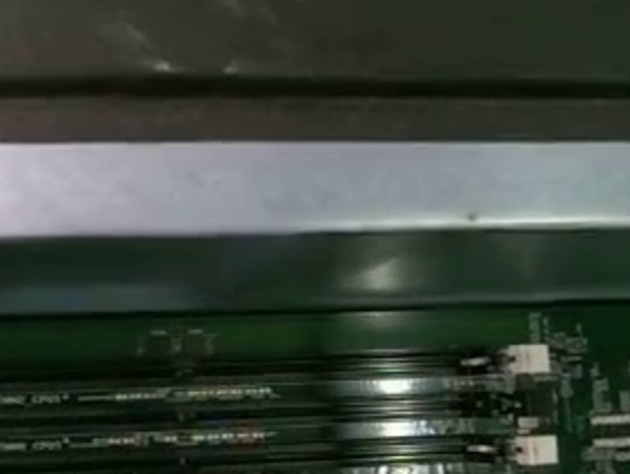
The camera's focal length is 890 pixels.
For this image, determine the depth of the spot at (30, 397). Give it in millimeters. Close to 196 millimeters.
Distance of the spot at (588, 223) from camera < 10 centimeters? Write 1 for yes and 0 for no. 1
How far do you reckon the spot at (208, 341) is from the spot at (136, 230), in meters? Estimated: 0.152 meters.
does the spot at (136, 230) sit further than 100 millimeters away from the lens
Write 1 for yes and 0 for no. 0
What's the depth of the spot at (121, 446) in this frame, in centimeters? Roughly 20.0 centimeters from the viewpoint.
